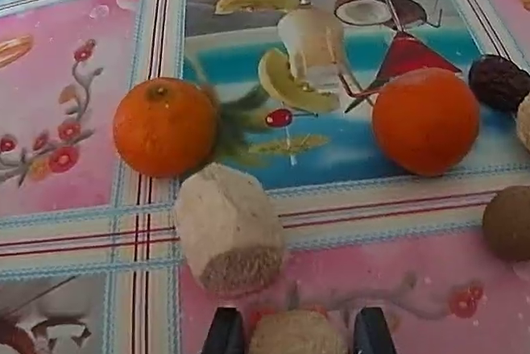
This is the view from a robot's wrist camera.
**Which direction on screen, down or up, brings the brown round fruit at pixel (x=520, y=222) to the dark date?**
up

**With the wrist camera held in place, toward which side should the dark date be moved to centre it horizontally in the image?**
left

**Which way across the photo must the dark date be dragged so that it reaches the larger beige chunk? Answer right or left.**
left

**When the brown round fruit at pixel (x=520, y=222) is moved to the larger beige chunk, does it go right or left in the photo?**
left

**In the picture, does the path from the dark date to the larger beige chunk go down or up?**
down

